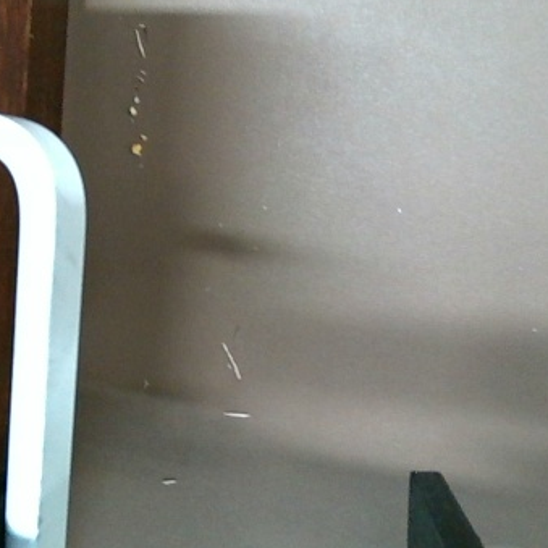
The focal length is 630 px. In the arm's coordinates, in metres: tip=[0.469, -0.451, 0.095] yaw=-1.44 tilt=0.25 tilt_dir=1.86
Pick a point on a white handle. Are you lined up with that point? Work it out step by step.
White handle: at (39, 160)
Where the gripper would land: (301, 363)
Error right in the picture ≈ -0.019 m
Error up in the picture ≈ 0.084 m
Picture right, in the arm's axes = (cos(yaw), sin(yaw)) = (cos(-1.44), sin(-1.44)) = (0.130, -0.991)
Picture up, in the arm's axes = (-sin(yaw), cos(yaw)) = (0.991, 0.130)
Move = error right × picture right + error up × picture up = -0.019 × (0.130, -0.991) + 0.084 × (0.991, 0.130) = (0.081, 0.030) m
New position = tip + move = (0.469, -0.451) + (0.081, 0.030) = (0.550, -0.421) m
Distance to move = √(0.081² + 0.030²) = 0.086 m
Lined up (within 0.02 m)? 0.086 ≥ 0.02, so no
